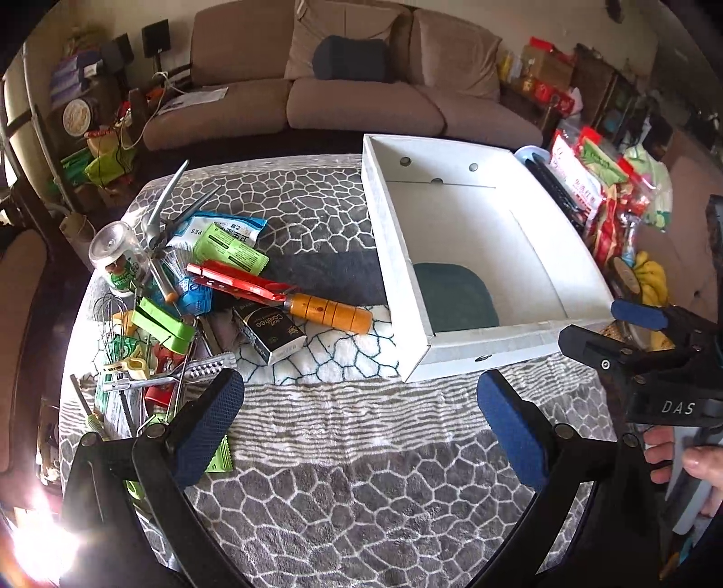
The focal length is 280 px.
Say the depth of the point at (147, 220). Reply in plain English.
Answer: About 344 mm.
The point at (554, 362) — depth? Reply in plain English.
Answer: 331 mm.
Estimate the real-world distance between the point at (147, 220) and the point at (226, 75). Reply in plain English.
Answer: About 1249 mm.
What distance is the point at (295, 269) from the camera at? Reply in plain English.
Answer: Around 378 mm.
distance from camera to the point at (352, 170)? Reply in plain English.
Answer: I'd say 545 mm.
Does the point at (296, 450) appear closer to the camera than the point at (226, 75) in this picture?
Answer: Yep
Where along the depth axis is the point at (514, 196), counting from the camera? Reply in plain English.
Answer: It's 486 mm away.
